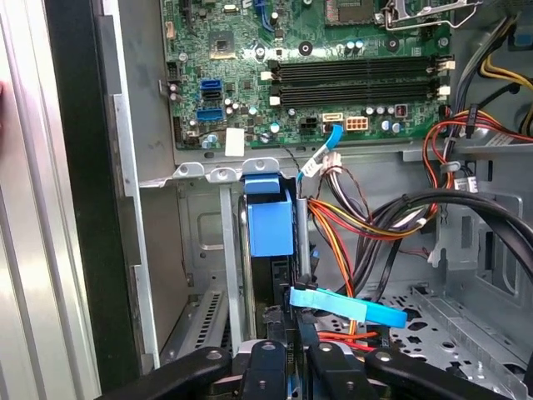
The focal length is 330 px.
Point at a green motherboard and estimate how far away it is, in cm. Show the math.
Position in the image: (278, 70)
Opposite edges: (168, 74), (445, 74)
Apparent size = 445 - 168 = 277 px
Actual size: about 24.1 cm
Distance = focal length * actual size / apparent size = 330 * 24.1 / 277 = 28.7 cm
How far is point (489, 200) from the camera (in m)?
0.22
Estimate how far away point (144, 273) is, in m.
0.15
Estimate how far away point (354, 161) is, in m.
0.31
